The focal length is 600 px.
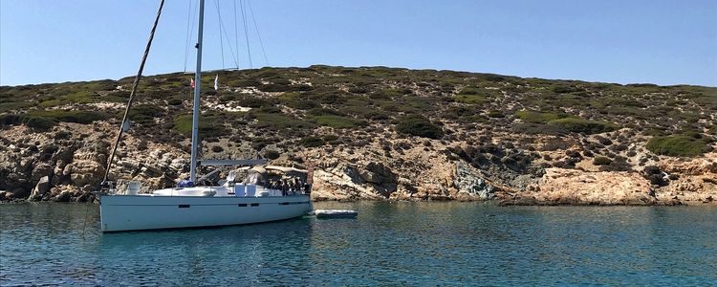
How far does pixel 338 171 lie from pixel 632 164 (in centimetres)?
3333

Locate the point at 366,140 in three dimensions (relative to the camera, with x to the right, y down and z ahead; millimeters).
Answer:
(969, -399, 71125)

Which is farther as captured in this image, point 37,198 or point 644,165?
point 644,165

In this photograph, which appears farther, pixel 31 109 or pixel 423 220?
pixel 31 109

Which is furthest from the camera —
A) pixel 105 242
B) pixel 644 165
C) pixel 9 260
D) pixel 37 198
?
pixel 644 165

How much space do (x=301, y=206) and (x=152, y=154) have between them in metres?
25.9

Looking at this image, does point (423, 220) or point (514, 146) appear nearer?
point (423, 220)

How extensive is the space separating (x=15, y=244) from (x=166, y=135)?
40.5 m

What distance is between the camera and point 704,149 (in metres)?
67.2

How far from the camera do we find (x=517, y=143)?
242 feet

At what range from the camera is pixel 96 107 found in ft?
260

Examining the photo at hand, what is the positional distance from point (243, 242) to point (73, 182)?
111ft

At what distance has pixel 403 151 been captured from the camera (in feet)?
227

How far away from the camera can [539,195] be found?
202ft

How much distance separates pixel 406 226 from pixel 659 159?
42.0m

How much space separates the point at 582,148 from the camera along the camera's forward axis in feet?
231

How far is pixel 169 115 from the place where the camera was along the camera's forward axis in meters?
78.5

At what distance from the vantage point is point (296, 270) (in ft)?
79.8

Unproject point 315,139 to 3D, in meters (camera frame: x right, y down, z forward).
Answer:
(-4.94, -0.50, 69.19)

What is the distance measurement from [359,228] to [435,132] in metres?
37.6

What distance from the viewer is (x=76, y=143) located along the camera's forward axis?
62656 mm

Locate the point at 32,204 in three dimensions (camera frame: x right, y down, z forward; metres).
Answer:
(-28.96, 5.38, 52.88)

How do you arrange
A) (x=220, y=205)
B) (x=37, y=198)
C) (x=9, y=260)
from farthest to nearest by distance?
(x=37, y=198) → (x=220, y=205) → (x=9, y=260)
